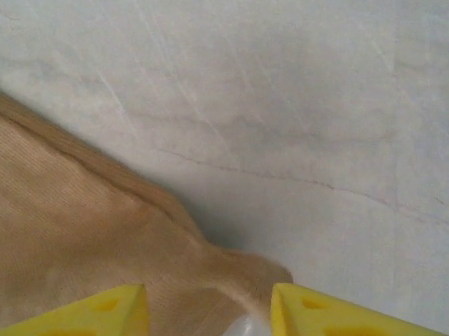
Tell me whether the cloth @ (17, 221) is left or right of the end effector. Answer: left
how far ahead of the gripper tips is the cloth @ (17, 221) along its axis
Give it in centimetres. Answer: 6.0 centimetres
